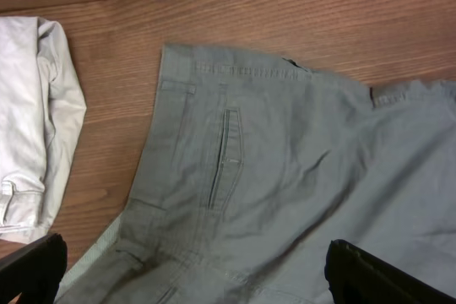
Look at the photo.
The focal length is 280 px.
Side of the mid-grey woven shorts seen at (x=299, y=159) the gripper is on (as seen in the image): left
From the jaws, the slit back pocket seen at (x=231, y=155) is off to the right as seen in the photo.
